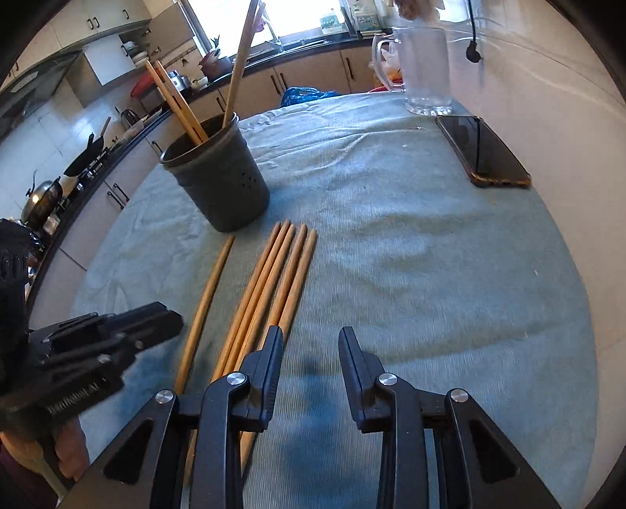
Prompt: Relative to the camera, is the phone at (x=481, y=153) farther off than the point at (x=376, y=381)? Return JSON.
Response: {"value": true}

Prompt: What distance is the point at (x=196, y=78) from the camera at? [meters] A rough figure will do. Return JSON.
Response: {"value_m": 1.28}

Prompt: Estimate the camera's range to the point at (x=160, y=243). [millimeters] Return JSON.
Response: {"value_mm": 270}

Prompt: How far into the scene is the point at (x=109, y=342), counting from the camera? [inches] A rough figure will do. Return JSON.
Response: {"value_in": 4}

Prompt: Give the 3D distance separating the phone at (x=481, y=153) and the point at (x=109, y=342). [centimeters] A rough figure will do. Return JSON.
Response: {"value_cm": 37}

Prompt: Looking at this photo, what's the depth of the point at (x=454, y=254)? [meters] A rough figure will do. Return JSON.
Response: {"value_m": 0.15}

